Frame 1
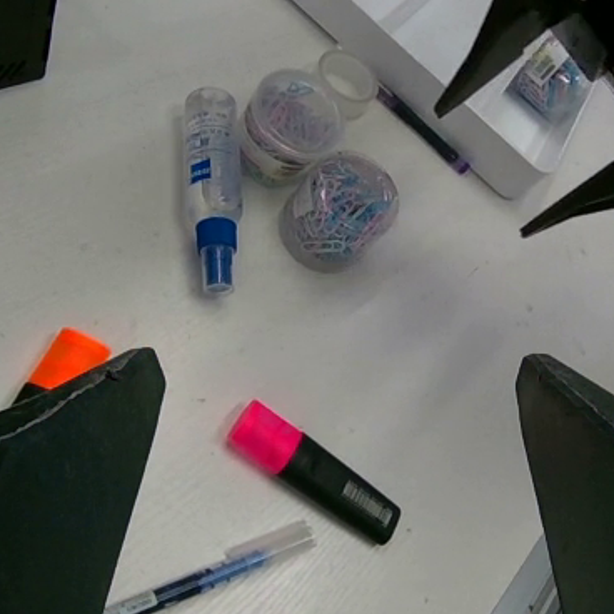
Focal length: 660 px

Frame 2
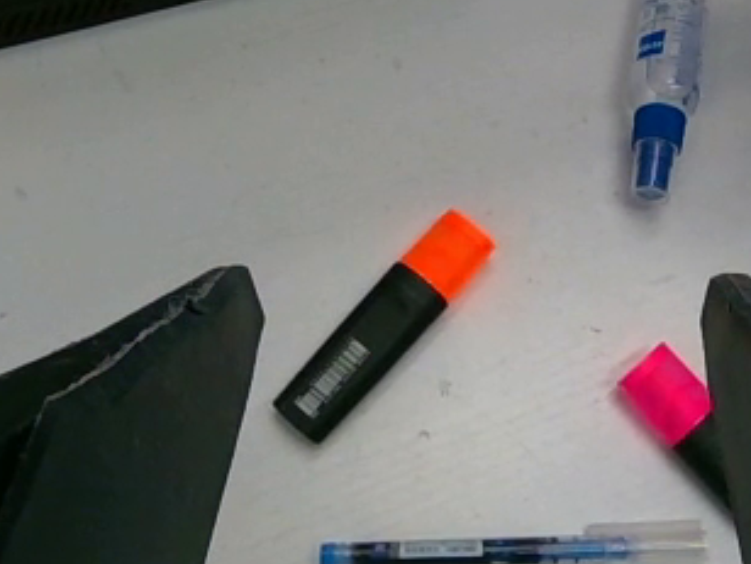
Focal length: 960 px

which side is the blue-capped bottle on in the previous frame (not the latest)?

left

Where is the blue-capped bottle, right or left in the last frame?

right

